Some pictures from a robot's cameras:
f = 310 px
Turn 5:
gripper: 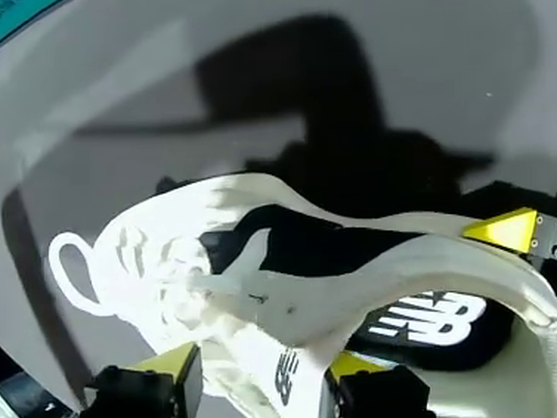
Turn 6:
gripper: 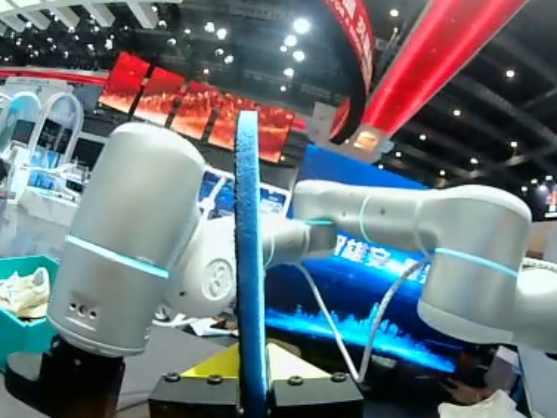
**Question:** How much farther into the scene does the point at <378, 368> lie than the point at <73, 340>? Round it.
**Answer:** 282 cm more distance.

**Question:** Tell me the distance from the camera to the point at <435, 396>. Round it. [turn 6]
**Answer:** Around 249 cm.

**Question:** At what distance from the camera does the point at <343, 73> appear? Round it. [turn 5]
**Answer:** The camera is 17 cm from the point at <343, 73>.

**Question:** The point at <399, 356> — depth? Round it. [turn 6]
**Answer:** That's 208 cm.

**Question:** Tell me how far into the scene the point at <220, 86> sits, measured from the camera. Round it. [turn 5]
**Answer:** Estimated at 20 cm.

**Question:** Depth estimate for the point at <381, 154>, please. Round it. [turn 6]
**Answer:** Somewhere near 689 cm.

